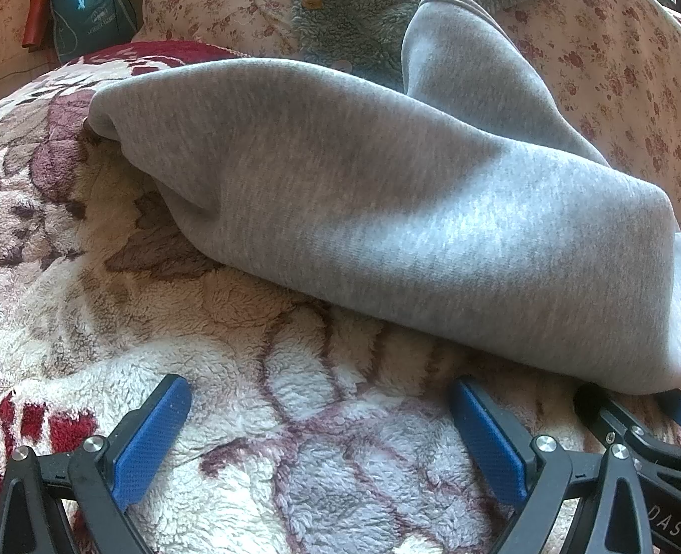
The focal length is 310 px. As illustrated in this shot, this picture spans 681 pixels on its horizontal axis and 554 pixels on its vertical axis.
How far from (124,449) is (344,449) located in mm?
70

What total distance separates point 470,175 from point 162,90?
5.28 inches

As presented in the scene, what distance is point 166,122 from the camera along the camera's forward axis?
0.349ft

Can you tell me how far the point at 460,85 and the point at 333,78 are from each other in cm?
10.6

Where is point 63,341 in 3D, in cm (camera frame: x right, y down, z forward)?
(-13.8, 3.1, 10.3)

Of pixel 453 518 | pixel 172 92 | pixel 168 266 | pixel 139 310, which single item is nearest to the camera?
pixel 453 518

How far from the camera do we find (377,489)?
81 millimetres

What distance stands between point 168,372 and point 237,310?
42mm

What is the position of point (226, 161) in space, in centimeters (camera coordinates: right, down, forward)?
(-4.8, -5.0, 11.7)

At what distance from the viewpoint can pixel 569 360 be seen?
96 millimetres

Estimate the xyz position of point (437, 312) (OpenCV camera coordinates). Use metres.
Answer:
(0.035, 0.012, 0.105)

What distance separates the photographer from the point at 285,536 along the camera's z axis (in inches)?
2.69

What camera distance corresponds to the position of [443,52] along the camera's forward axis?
0.151 metres

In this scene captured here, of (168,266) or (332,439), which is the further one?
(168,266)

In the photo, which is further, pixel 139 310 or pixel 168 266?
pixel 168 266

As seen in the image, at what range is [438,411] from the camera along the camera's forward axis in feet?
0.341

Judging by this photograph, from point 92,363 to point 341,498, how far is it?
11.7 centimetres

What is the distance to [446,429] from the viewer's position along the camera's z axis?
0.098m

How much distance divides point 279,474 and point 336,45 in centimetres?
39.4

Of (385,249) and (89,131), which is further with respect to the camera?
(89,131)

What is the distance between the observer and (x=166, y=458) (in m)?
0.080

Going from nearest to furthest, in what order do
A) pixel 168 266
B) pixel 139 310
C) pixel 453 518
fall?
pixel 453 518 → pixel 139 310 → pixel 168 266

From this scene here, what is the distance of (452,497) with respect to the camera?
0.257ft
